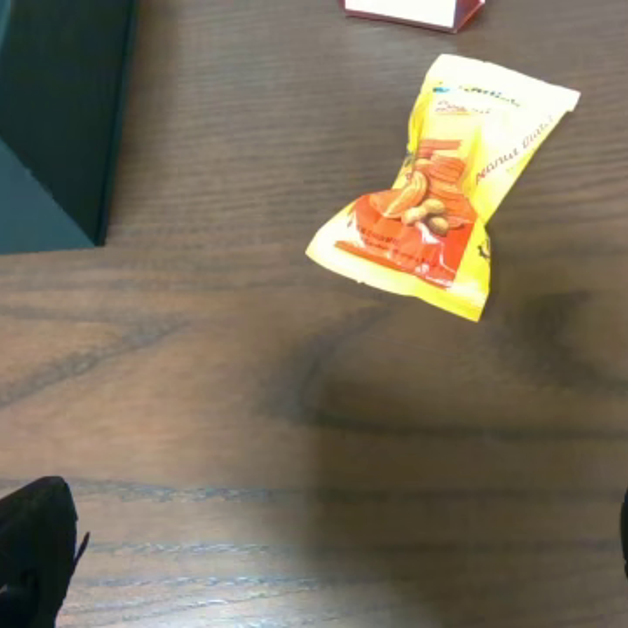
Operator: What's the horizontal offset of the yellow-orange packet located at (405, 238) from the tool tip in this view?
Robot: right: 2.2cm
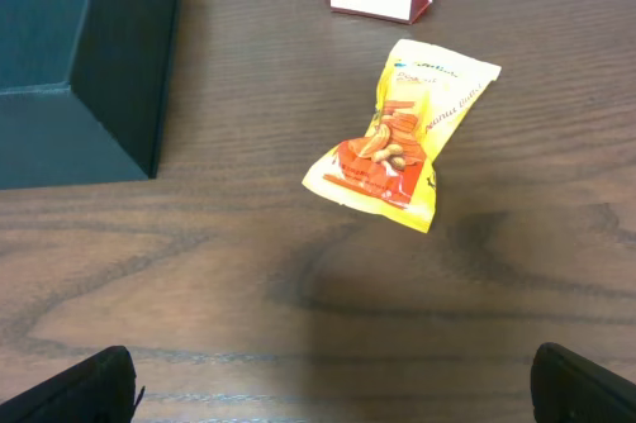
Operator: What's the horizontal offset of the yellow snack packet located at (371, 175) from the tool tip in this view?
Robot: right: 2.1cm
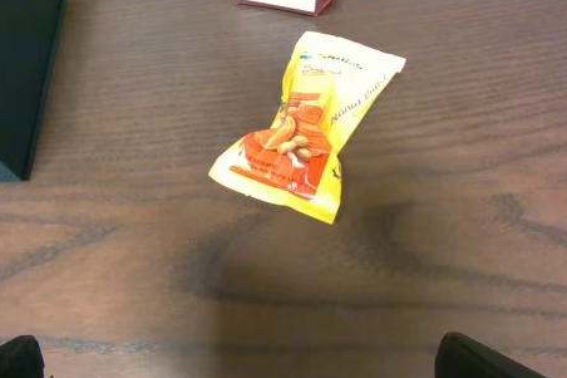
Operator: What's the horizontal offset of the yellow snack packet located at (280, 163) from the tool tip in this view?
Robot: right: 2.2cm
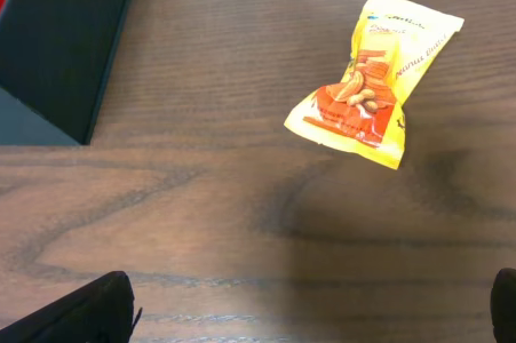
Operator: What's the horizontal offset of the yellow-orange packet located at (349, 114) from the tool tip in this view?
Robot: right: 2.2cm
